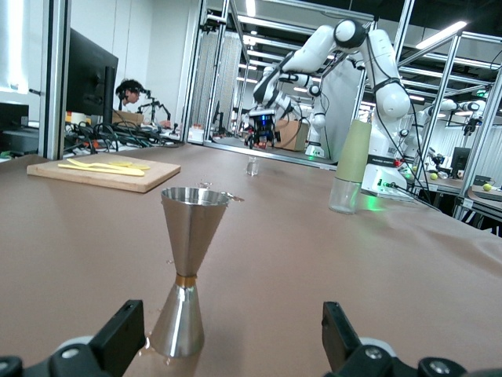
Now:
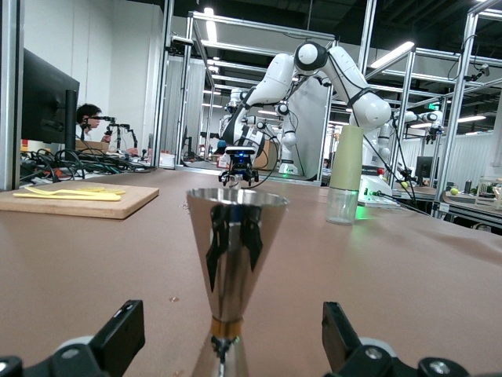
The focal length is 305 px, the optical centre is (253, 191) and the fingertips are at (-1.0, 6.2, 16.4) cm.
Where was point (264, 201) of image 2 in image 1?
[215, 200]
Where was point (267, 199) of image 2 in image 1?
[217, 198]
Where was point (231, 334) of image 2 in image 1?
[188, 285]
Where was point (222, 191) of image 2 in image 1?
[188, 190]
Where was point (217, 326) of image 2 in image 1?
[179, 279]
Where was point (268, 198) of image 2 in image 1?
[218, 197]
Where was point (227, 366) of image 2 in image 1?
[184, 305]
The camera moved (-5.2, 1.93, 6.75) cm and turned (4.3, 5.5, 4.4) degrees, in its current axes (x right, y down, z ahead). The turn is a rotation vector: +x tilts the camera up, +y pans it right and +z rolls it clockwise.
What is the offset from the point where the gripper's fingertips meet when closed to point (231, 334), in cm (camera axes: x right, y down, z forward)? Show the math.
In image 1: (188, 285)
Lens distortion: small
Without the rotation = (188, 285) rotated by (-4.3, -5.5, -4.4) degrees = (163, 320)
Parallax in x = 163 - 231 = -68 px
Pixels from centre = 163 - 253 = -90 px
Depth = (focal length * move right - pixels from centre * move ahead) / parallax = (305 * (-5.2) - (-90) * 6.75) / (-68) = (-1586 - (-607.5)) / (-68) = -978.5 / (-68) = 14.4 cm
Right of the camera = (x - centre x) * depth / focal length = (231 - 253) * 14.4 / 305 = -1.0 cm
Down from the camera = (y - centre y) * depth / focal length = (334 - 191) * 14.4 / 305 = 6.8 cm
From the fingertips = (right, down, depth) - fingertips = (-1.0, 6.8, 14.4) - (-1.0, 6.2, 16.4) = (0.0, 0.6, -2.0) cm
Between the fingers? yes
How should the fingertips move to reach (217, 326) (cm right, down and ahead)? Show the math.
In image 1: (179, 279)
Lens distortion: small
Without the rotation = (179, 279) rotated by (-4.3, -5.5, -4.4) degrees = (153, 314)
Parallax in x = 153 - 217 = -64 px
Pixels from centre = 153 - 253 = -100 px
Depth = (focal length * move right - pixels from centre * move ahead) / parallax = (305 * (-5.2) - (-100) * 6.75) / (-64) = (-1586 - (-675)) / (-64) = -911 / (-64) = 14.2 cm
Right of the camera = (x - centre x) * depth / focal length = (217 - 253) * 14.2 / 305 = -1.7 cm
Down from the camera = (y - centre y) * depth / focal length = (326 - 191) * 14.2 / 305 = 6.3 cm
From the fingertips = (right, down, depth) - fingertips = (-1.7, 6.3, 14.2) - (-1.0, 6.2, 16.4) = (-0.7, 0.1, -2.2) cm
Between the fingers? yes
